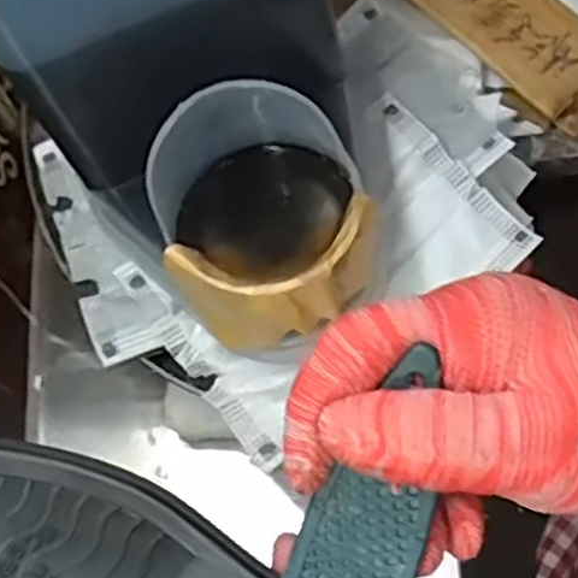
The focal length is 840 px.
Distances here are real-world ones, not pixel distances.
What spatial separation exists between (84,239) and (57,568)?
20.9 centimetres

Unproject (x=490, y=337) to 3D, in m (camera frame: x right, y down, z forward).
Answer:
(0.052, 0.013, 0.208)

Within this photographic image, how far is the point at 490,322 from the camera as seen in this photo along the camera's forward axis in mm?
209

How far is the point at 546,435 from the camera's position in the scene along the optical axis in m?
0.198

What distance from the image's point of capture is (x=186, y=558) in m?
0.280

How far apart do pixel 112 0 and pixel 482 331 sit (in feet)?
0.656

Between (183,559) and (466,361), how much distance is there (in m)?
0.129

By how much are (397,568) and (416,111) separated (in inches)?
11.17

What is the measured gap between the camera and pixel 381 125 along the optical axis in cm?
44.8

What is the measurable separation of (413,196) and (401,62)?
84 millimetres

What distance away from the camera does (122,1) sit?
0.330m

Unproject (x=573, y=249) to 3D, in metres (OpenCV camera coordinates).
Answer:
(0.431, -0.058, 1.217)

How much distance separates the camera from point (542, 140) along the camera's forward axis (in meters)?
0.467

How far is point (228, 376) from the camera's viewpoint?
0.407m

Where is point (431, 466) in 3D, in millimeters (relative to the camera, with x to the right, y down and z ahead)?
(35, 43, 197)

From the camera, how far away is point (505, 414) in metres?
0.200

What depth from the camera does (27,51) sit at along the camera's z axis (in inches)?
13.31
